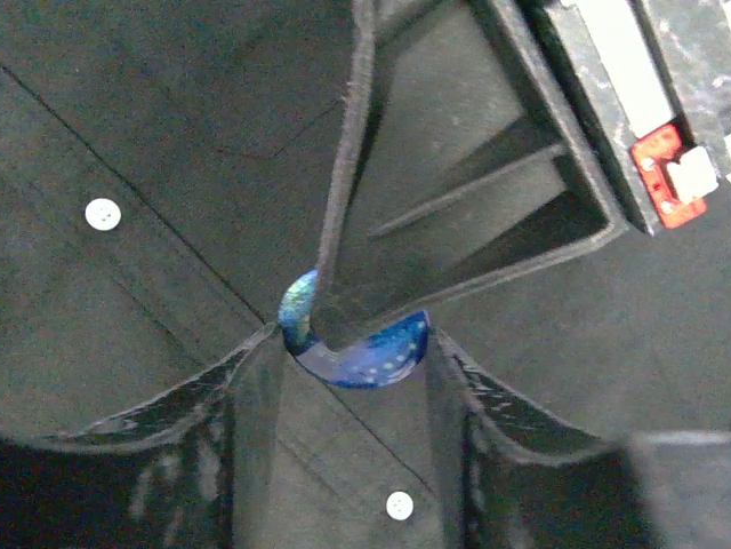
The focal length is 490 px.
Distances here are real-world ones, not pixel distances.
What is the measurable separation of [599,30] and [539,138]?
0.080 ft

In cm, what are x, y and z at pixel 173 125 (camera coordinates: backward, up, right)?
(-18.8, 5.6, -7.3)

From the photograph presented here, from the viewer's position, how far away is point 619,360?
0.783ft

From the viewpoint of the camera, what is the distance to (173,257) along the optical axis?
194 mm

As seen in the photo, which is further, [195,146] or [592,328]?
[592,328]

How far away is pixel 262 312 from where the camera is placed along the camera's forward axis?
0.669ft

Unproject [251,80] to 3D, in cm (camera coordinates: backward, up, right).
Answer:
(-19.2, 7.5, -4.4)

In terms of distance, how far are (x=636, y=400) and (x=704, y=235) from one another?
0.090 meters

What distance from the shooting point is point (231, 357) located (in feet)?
0.377

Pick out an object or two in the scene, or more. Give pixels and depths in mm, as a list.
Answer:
- brooch [374,352]: 140 mm

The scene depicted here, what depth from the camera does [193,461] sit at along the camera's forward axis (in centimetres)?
7.0

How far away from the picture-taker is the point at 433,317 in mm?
218

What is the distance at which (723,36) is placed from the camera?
0.075m

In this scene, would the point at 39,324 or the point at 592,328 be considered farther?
the point at 592,328

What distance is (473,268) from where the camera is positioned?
4.64 inches

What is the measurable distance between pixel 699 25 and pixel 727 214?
0.215 meters

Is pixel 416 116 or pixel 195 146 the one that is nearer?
pixel 416 116

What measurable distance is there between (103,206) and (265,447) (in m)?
0.122
